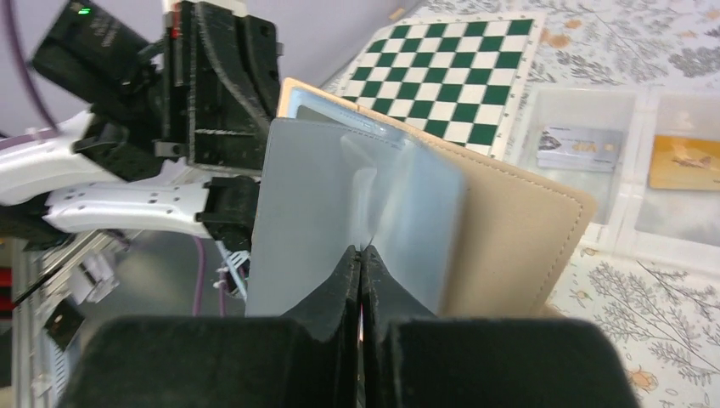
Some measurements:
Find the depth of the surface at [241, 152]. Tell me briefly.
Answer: I'd say 22.6cm.
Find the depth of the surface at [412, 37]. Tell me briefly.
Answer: I'd say 69.2cm.
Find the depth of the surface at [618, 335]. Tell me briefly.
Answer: I'd say 36.8cm.
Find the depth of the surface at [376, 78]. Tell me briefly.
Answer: I'd say 67.5cm.
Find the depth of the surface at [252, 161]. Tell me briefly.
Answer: I'd say 22.3cm.
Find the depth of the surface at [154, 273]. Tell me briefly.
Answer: I'd say 65.5cm.
